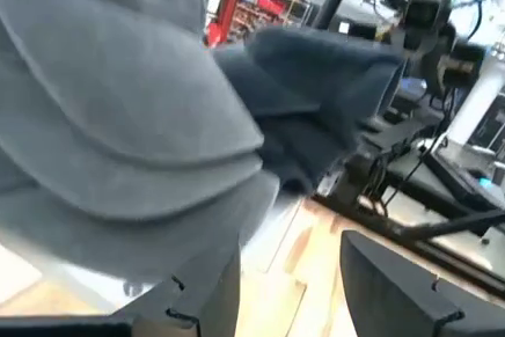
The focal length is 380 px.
Q: How far away is the grey cap at column 116, row 118 from the hand's fingertips? Round it. Use a full sentence.
A: From the fingertips, the distance to the grey cap at column 116, row 118 comes to 11 centimetres.
